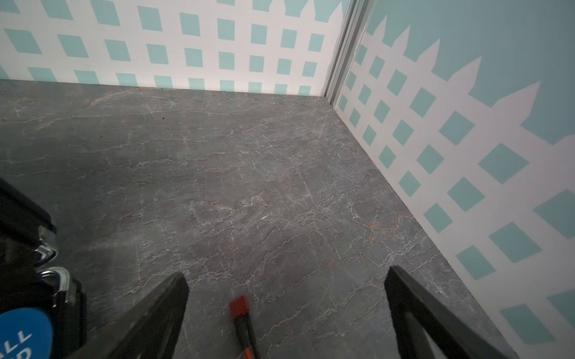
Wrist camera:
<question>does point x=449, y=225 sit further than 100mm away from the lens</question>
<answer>Yes</answer>
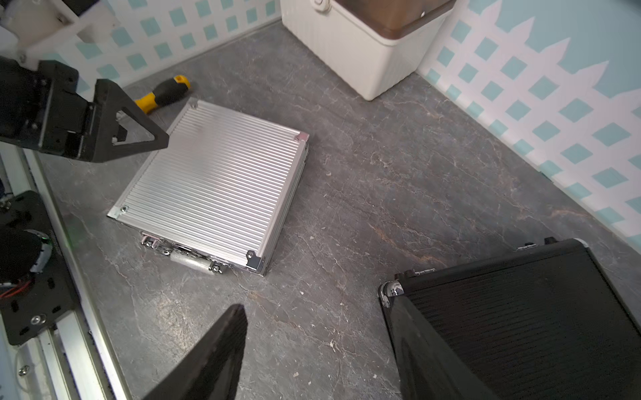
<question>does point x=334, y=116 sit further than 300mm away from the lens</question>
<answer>Yes</answer>
